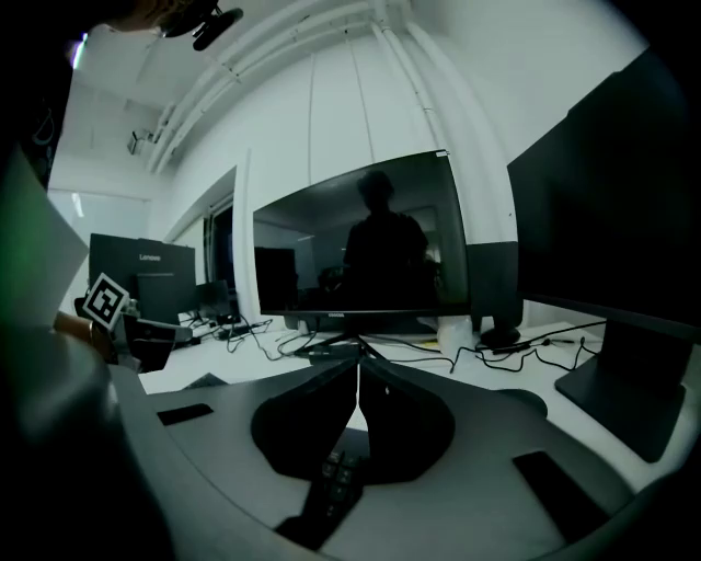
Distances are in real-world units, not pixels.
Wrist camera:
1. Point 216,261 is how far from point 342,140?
~1460 millimeters
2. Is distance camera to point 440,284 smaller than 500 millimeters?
yes
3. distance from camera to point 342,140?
That's 618 millimeters.
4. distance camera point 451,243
303 millimeters, roughly.
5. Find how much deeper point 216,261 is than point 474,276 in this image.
Around 875 millimeters, I think.
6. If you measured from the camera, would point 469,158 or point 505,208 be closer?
Pretty sure it's point 505,208.
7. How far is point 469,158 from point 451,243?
I'd say 445 millimeters.
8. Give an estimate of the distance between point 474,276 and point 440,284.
The distance is about 150 millimeters.
